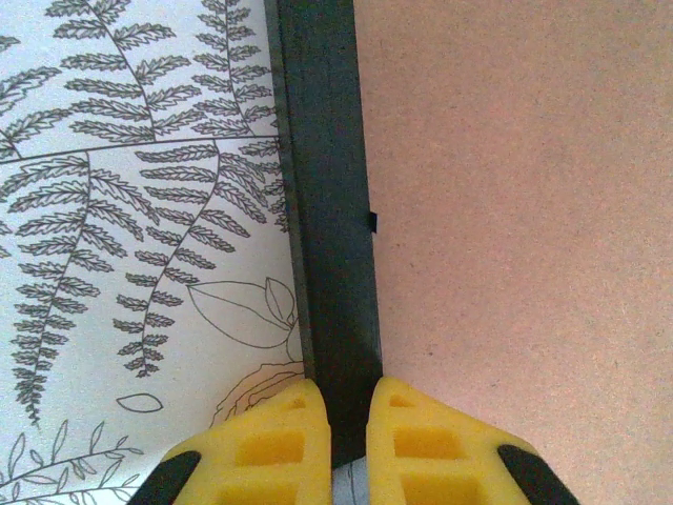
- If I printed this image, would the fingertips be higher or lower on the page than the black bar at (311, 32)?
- lower
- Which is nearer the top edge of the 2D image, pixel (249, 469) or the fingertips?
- the fingertips
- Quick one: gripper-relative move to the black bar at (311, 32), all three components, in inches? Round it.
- left: 0 inches, up: 3 inches and forward: 1 inch
